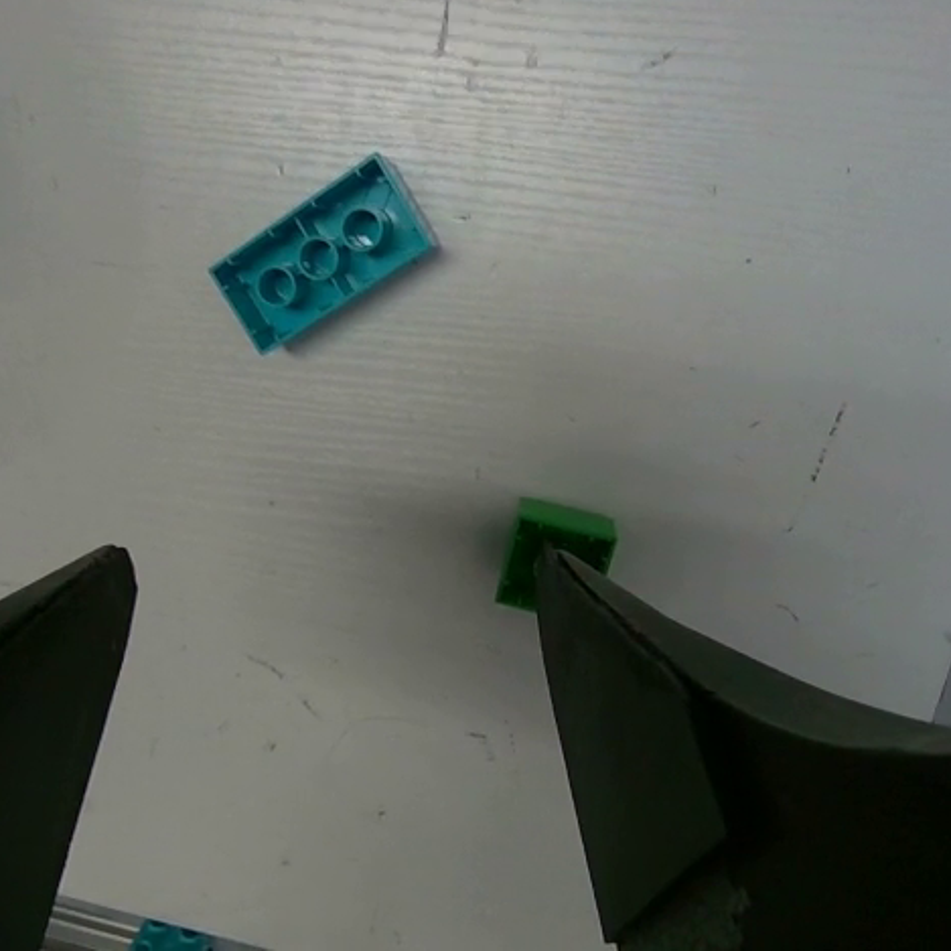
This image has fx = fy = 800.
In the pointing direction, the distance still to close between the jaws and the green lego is 2.4 inches.
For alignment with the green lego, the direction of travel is right.
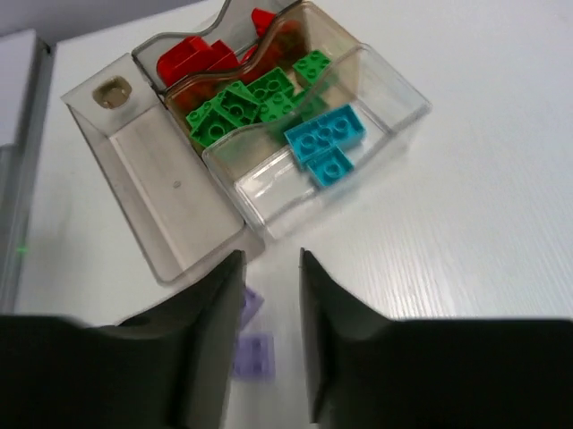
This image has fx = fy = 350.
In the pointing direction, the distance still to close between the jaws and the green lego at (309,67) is 9.9 inches.
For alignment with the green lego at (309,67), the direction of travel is right.
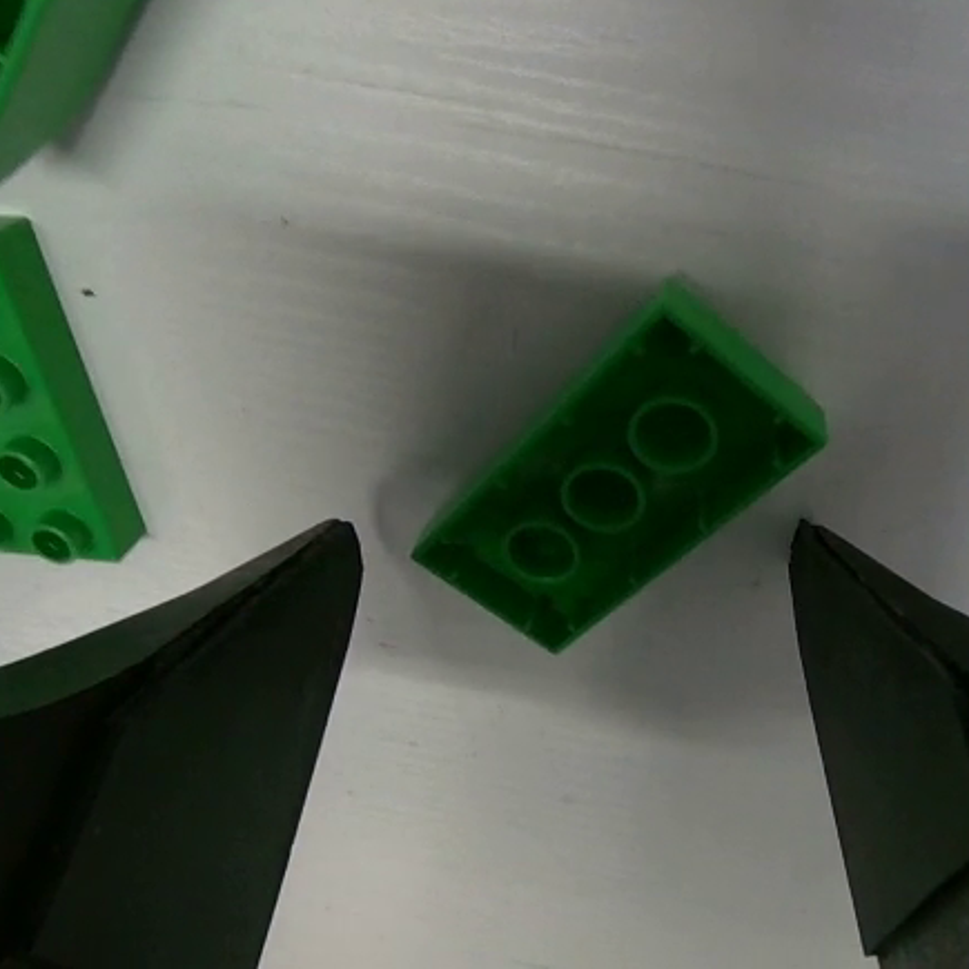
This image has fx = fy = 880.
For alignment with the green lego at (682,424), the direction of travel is right.
